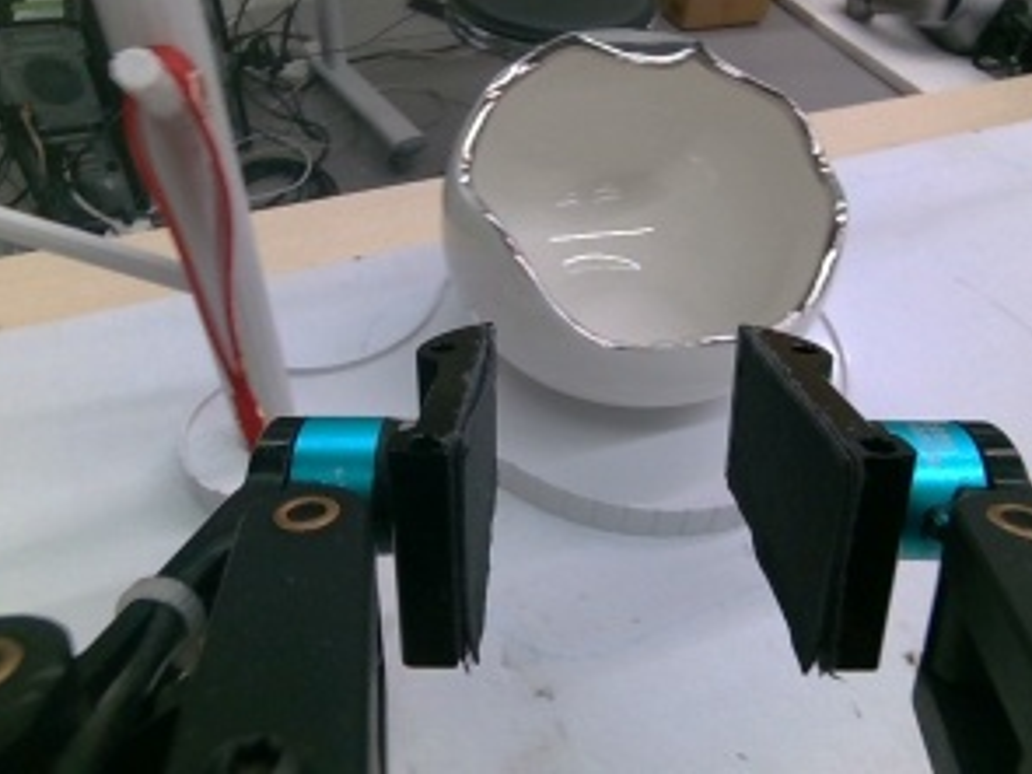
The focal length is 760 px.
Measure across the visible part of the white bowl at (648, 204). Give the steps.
Physical size ≈ 13.0 cm
Opposite edges: (537, 380), (730, 67)
Size in the image = sqrt((730 - 537)^2 + (380 - 67)^2) = 368 px
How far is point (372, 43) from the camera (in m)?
1.959
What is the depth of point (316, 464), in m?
0.079
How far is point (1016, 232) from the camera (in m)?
0.402
